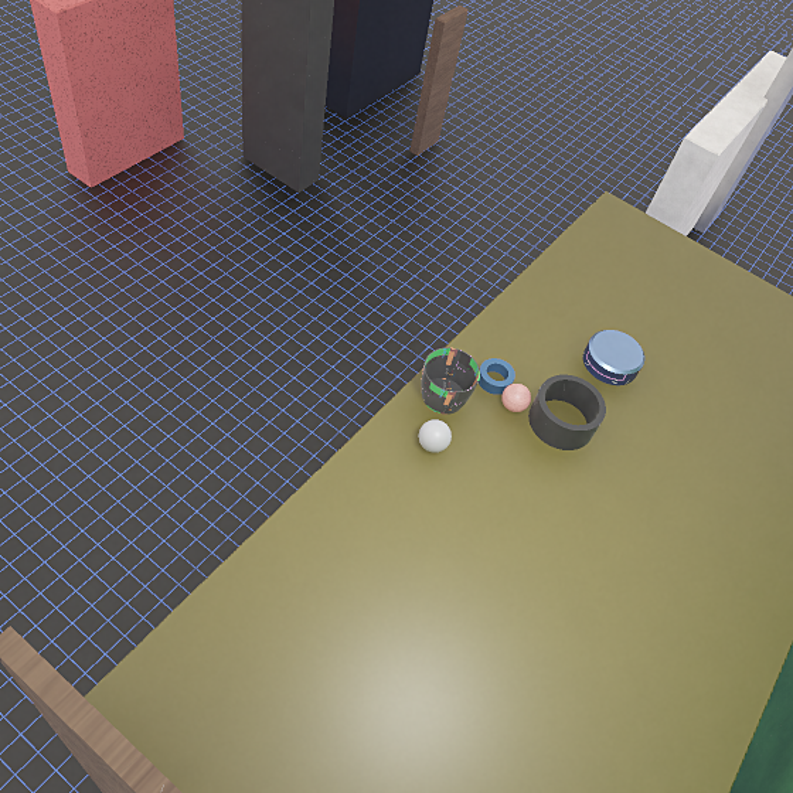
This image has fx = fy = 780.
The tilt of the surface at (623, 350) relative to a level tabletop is 0°.
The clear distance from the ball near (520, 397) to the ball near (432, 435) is 9.9 centimeters.
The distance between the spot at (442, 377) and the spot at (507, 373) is 9.4 centimeters.
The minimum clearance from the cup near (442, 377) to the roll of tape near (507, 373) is 2.5 centimeters.
